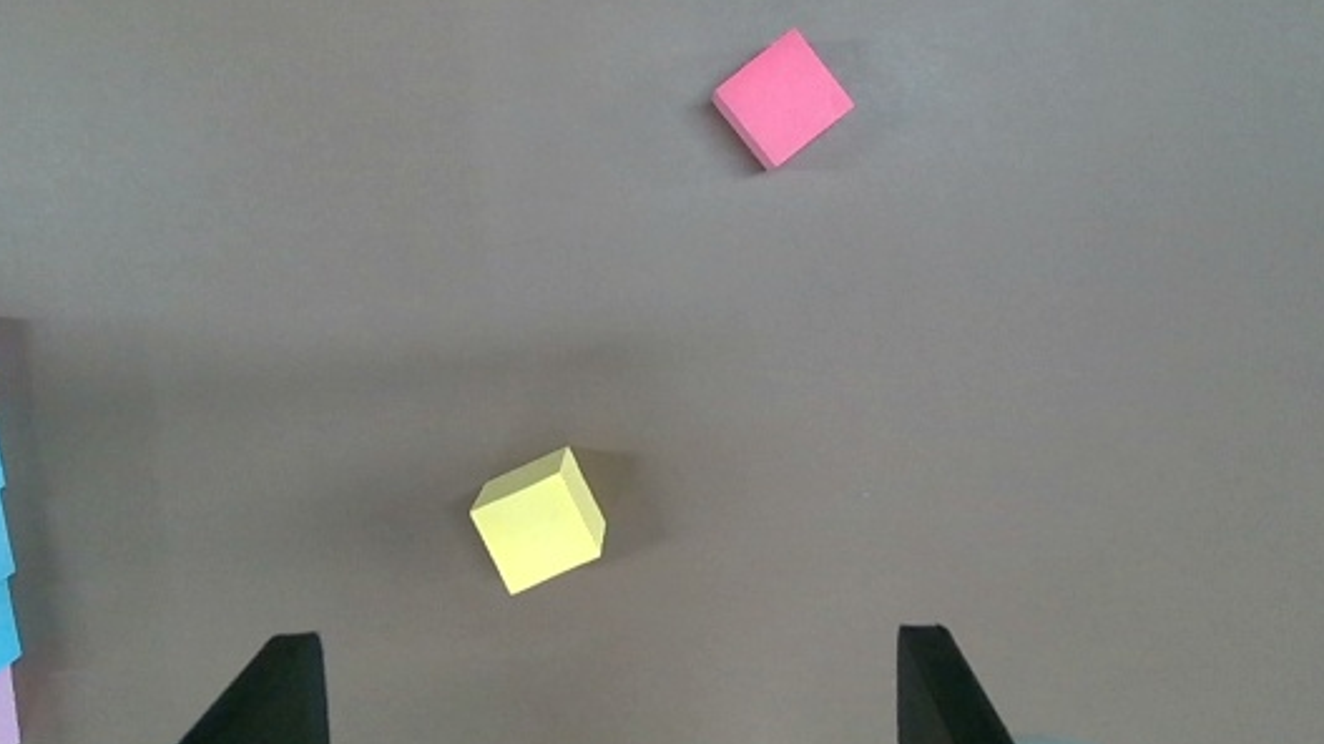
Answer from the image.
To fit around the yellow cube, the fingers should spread 71mm.
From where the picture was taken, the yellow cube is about 598mm away.
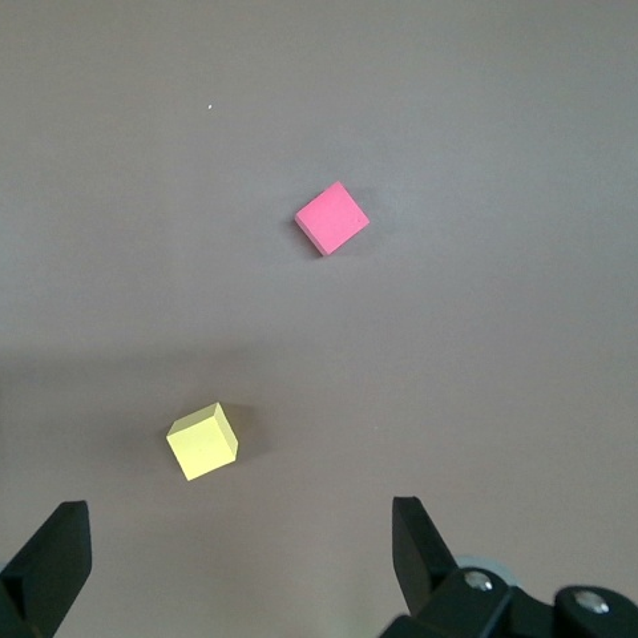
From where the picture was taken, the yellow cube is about 598mm away.
